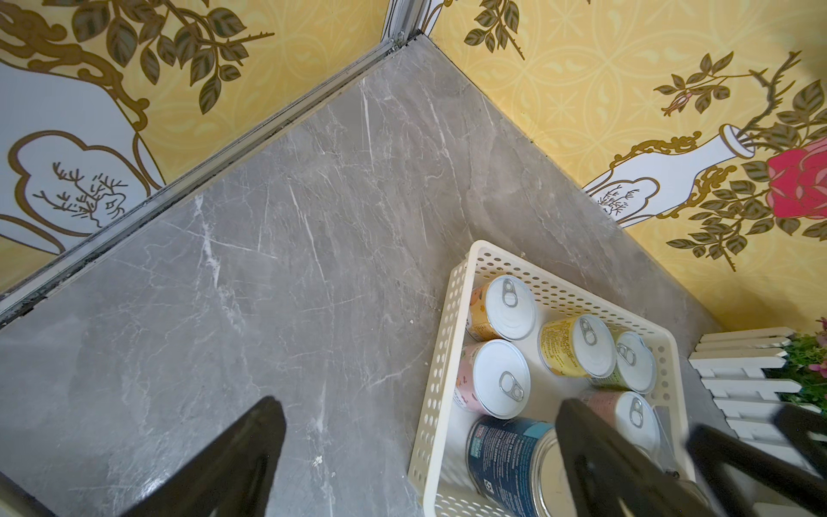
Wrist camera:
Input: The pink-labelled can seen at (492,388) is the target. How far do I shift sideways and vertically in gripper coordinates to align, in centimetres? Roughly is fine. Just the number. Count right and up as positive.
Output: (8, -18)
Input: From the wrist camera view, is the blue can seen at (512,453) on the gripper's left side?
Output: No.
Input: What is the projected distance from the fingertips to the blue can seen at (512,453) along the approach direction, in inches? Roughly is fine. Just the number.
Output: 4
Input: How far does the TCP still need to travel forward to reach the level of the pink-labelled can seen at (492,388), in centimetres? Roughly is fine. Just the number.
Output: 16
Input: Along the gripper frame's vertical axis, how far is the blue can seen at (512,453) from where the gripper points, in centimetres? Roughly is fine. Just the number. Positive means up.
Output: -19
